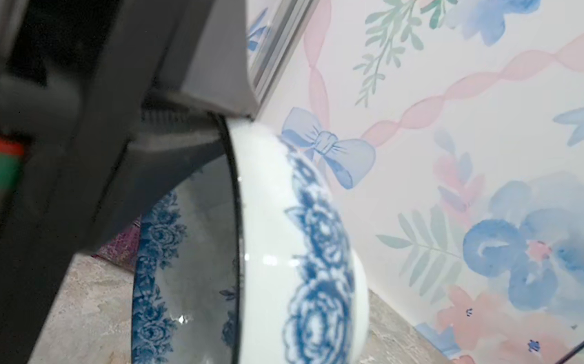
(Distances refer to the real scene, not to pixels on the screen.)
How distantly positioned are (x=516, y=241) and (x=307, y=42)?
1.150 feet

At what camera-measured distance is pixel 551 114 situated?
0.587 m

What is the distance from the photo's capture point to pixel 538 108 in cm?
59.2

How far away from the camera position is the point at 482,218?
24.27 inches

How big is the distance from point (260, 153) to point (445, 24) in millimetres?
569

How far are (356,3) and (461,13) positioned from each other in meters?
0.124

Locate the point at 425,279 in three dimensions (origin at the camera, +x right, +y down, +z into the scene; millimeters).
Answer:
(158, 120, 644)

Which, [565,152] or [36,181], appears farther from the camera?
[565,152]

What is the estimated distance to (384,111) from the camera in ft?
2.184

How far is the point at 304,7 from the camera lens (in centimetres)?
69.1

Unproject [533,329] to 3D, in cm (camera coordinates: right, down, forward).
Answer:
(25.7, 15.9, 59.3)

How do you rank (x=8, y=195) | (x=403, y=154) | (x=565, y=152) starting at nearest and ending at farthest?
1. (x=8, y=195)
2. (x=565, y=152)
3. (x=403, y=154)

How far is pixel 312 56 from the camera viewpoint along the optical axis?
0.708 meters

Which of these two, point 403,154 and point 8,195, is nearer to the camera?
point 8,195

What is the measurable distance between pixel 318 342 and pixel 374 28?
60.9 centimetres

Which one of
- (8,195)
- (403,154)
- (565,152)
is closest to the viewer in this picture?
(8,195)

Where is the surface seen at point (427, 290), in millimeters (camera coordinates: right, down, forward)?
(161, 132, 642)

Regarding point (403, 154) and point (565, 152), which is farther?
point (403, 154)

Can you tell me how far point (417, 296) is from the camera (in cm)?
64.8

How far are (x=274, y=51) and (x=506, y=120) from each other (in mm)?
296

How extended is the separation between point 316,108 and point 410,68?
0.124 m

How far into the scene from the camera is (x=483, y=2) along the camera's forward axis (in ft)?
2.014

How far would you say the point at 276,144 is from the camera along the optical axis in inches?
4.70
